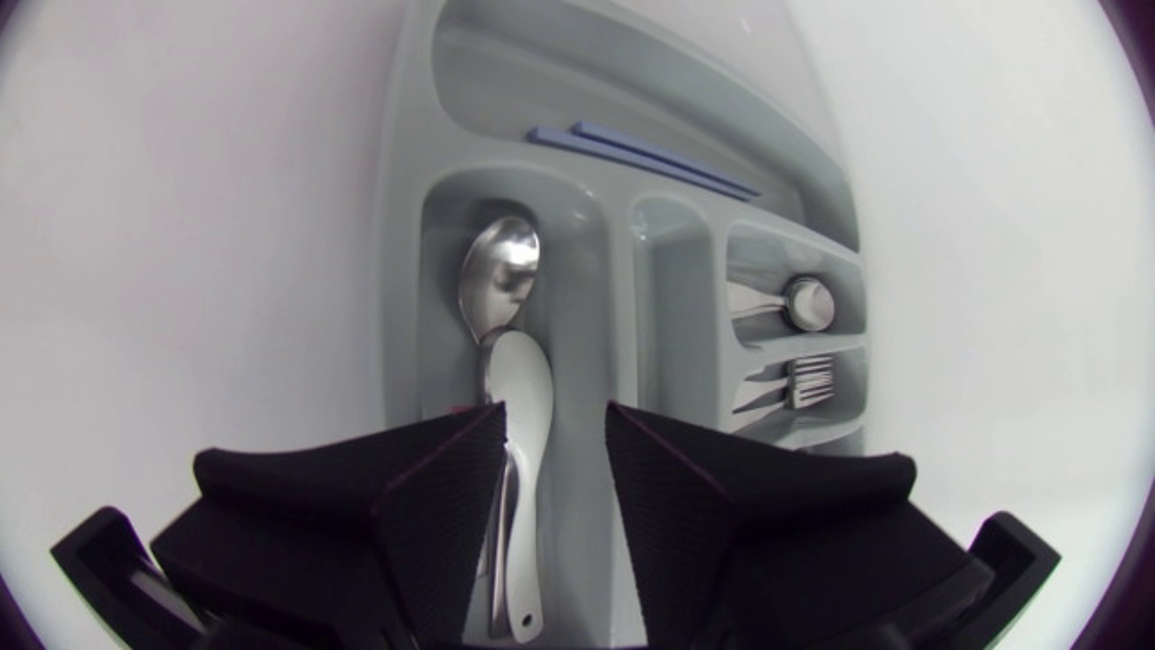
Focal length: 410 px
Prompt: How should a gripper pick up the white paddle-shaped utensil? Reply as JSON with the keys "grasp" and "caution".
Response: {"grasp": "close the jaws gently across the narrow handle and lift straight up", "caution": "metal utensils lie right next to it, so avoid catching them or hitting the compartment walls"}

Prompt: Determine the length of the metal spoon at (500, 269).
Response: 4.0 cm

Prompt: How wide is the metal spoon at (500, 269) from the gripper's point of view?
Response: 2.4 cm

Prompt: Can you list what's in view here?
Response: A grey divided tray holds a pair of blue sticks like chopsticks, metal spoons, forks and a white paddle-like utensil, with black gripper jaws in front.

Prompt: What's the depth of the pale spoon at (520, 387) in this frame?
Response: 13.3 cm

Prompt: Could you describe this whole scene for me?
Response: A grey cutlery organizer with several compartments sits on a plain white surface, seen through a wide, rounded lens. Its sections hold different utensils, sorted loosely by kind, and one narrow section in the middle looks empty. Two black gripper jaws reach in from the bottom of the view.

